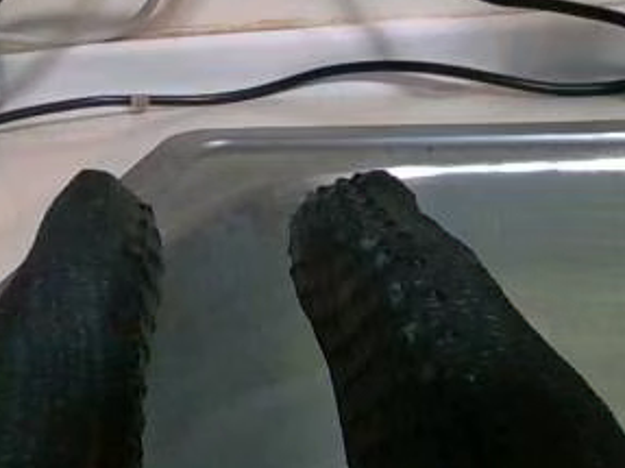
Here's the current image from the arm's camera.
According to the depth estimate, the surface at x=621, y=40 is 0.427 m from the camera.
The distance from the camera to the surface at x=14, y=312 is 0.070 m.
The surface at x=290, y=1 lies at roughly 0.467 m from the camera.
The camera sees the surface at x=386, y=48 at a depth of 0.456 m.
